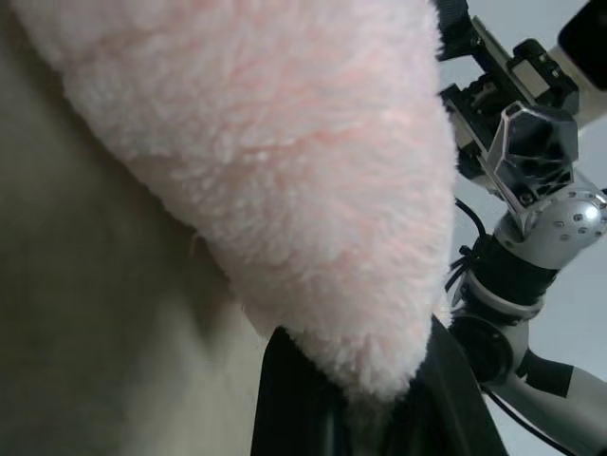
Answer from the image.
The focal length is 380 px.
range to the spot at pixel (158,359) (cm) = 8.9
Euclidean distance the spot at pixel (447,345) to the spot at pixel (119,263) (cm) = 6.6
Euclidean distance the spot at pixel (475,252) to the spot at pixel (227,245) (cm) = 29.1
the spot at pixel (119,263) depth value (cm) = 7.8
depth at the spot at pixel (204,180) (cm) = 5.8
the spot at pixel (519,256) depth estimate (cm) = 27.3
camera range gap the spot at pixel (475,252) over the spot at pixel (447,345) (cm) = 24.2
